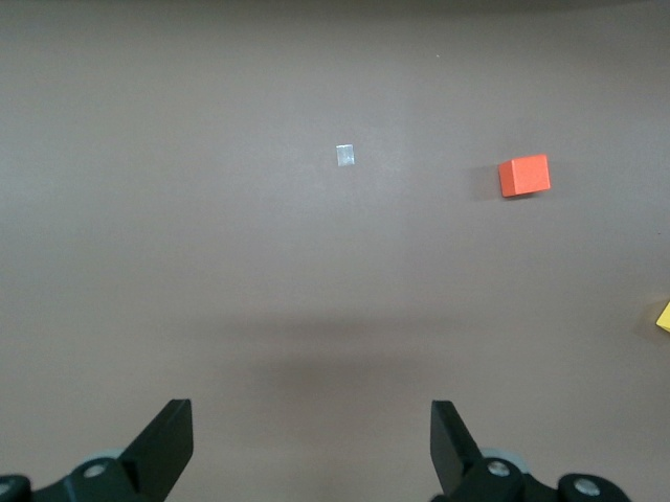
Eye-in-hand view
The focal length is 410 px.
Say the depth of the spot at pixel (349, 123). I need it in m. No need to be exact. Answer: 0.60 m.
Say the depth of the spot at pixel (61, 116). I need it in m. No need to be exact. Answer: 0.59 m.
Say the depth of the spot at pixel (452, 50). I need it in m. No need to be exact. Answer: 0.59 m.
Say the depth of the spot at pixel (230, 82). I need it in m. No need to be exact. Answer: 0.59 m.
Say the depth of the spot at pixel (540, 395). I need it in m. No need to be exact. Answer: 0.63 m.
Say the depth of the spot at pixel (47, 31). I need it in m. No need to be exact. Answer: 0.59 m.
